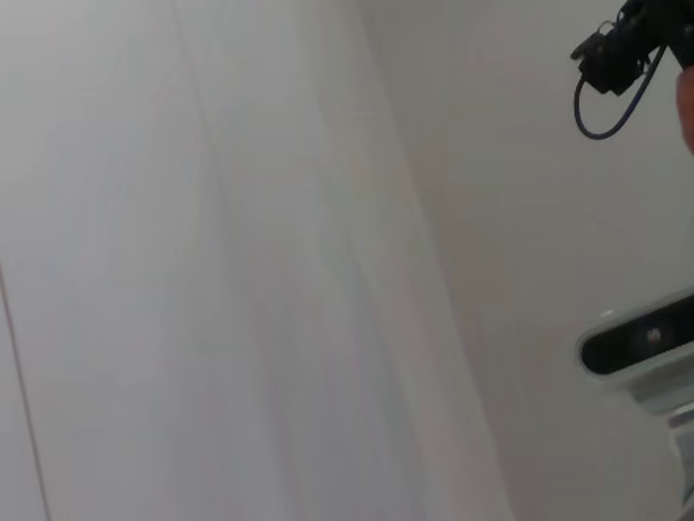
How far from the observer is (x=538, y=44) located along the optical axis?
170.0 cm

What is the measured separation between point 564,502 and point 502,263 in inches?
16.05

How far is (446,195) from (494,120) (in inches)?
6.30

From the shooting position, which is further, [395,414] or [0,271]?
[395,414]

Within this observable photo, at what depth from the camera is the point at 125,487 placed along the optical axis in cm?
68.4

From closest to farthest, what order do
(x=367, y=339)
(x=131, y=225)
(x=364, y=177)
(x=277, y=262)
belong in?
(x=131, y=225), (x=277, y=262), (x=367, y=339), (x=364, y=177)

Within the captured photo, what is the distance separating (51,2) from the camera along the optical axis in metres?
0.814

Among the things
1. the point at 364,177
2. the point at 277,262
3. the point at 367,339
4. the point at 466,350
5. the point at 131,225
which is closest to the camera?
the point at 131,225

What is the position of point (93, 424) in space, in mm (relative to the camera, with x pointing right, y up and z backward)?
(-177, -115, -676)

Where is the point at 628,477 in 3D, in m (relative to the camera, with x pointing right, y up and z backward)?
(0.450, -0.347, -1.560)

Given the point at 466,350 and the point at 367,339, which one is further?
the point at 466,350

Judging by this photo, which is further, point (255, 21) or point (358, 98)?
point (358, 98)

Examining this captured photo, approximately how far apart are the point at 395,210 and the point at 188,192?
26.75 inches

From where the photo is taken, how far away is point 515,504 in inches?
63.42

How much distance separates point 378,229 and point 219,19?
43.2 centimetres

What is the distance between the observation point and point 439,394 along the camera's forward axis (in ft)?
4.686

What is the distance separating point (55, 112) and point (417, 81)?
109.1 centimetres

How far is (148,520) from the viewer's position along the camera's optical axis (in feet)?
2.282

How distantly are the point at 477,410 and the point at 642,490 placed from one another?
283 millimetres

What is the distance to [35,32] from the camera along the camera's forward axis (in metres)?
0.779

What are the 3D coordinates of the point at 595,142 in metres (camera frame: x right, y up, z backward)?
(0.426, 0.203, -1.648)

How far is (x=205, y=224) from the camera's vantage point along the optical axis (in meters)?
0.928

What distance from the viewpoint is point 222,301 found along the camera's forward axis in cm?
90.9
